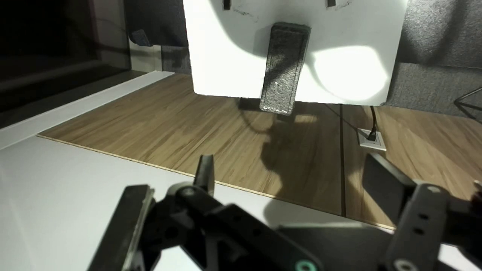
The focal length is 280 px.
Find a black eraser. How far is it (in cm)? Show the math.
Position in the image: (284, 67)
Edge pixels: (274, 113), (292, 23)
Size in the image = √((292 − 274)² + (113 − 23)²) = 92 px
Physical size ≈ 12.8 cm
Distance = focal length × physical size / size in the image = 280 × 12.8 / 92 = 39.0 cm
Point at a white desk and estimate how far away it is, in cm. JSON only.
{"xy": [65, 201], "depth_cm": 60.3}
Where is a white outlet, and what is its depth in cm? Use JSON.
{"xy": [378, 144], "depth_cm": 92.4}
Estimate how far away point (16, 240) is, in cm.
50.6
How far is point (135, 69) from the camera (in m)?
1.640
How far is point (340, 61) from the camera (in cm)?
37.8
